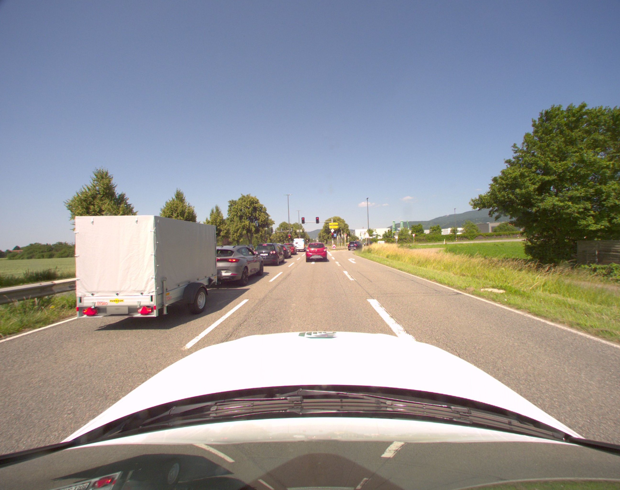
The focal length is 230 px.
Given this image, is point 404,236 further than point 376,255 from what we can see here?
Yes

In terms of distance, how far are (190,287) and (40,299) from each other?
4.02m

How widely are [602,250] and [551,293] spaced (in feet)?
31.9

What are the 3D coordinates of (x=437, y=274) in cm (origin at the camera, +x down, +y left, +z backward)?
(130, -526, -994)

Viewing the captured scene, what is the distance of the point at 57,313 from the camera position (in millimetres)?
4978

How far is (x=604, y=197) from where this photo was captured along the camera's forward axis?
11.0m

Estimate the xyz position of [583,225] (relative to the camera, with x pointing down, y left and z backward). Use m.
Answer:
(-0.89, -13.33, -11.51)

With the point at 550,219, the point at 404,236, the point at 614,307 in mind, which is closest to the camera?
the point at 614,307

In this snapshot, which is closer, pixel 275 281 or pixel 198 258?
pixel 198 258

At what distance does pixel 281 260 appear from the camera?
17296 millimetres

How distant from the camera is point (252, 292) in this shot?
286 inches

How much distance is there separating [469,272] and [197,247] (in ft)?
36.1

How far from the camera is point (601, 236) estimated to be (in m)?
12.1

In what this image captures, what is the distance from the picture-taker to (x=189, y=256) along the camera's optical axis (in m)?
5.16

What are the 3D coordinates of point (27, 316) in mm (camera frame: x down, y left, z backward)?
(1386, 5509, -4452)

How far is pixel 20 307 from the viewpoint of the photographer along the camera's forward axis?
16.7 ft

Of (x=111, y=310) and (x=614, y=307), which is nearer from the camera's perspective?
(x=111, y=310)

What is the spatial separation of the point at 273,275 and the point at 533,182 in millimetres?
14396

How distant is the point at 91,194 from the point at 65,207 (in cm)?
234

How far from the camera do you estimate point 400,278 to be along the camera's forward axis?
944 cm

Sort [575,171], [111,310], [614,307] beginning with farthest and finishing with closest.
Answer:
[575,171], [614,307], [111,310]

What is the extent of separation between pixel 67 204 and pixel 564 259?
1513 inches

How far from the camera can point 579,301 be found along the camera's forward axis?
219 inches
